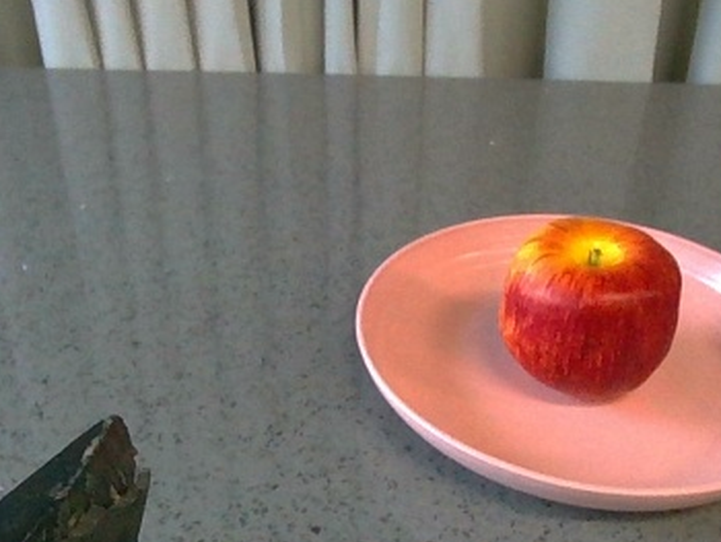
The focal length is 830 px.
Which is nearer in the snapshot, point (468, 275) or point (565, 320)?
point (565, 320)

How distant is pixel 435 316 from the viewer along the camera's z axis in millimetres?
380

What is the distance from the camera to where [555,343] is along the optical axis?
1.014 feet

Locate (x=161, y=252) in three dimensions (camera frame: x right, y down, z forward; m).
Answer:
(-0.108, -0.010, 0.452)

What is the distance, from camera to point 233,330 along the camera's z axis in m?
0.386

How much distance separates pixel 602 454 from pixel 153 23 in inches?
22.19

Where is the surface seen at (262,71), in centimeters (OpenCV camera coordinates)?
(-8.8, -18.0, 74.2)

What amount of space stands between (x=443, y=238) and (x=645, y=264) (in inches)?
4.84

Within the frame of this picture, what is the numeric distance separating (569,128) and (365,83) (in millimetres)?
189

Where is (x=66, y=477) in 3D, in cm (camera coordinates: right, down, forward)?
(-3.0, 2.1, 8.5)

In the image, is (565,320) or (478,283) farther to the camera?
(478,283)

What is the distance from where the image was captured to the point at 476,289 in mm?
402

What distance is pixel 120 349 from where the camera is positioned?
0.374 meters

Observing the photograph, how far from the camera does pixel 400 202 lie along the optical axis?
504 mm

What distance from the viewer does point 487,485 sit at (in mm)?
298

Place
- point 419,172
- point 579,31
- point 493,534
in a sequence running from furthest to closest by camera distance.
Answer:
1. point 579,31
2. point 419,172
3. point 493,534

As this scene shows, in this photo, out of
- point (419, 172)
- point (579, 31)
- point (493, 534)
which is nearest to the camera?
point (493, 534)

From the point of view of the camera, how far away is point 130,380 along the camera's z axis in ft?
1.163

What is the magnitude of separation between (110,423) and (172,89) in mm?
638

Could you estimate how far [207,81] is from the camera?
71.8 centimetres

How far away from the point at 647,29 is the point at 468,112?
184 mm

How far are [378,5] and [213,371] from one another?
0.437m

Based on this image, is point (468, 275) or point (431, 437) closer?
point (431, 437)
